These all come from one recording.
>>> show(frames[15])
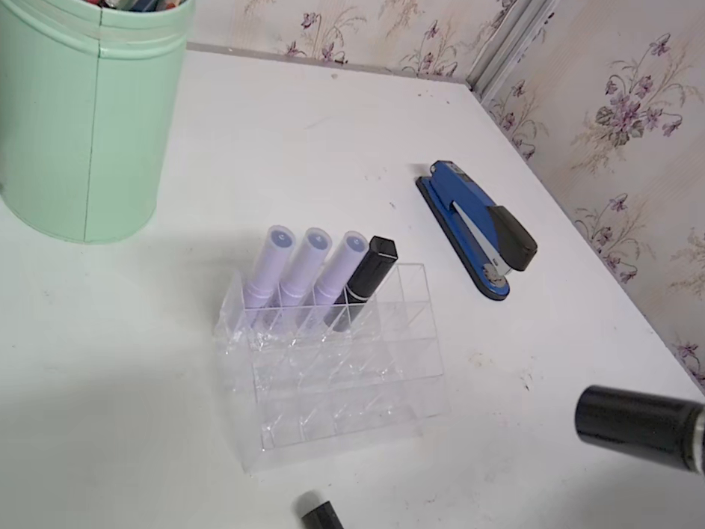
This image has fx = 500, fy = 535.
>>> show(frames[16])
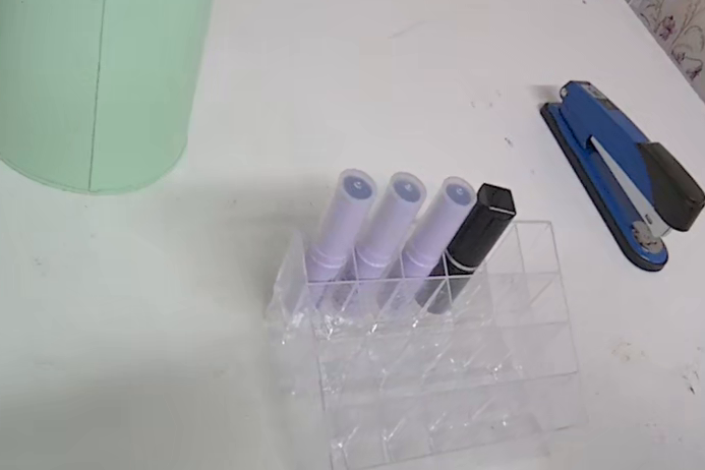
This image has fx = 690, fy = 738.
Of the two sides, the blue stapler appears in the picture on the right.
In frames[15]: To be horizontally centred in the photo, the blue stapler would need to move left.
